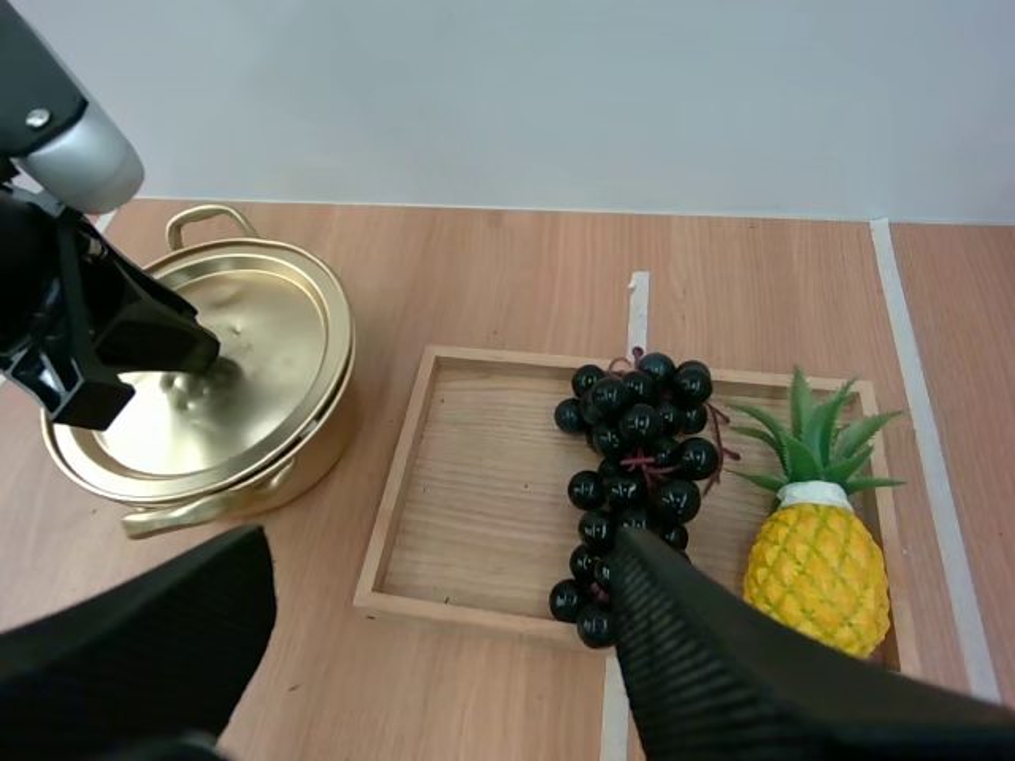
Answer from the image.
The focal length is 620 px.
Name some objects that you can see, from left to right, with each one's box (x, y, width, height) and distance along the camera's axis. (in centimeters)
gold pot lid: [44, 238, 308, 265], 34.6 cm
gold metal pot: [121, 374, 236, 165], 34.3 cm
wooden tray: [354, 347, 564, 328], 33.8 cm
black grape bunch: [549, 350, 190, 298], 29.5 cm
yellow toy pineapple: [730, 368, 171, 290], 25.4 cm

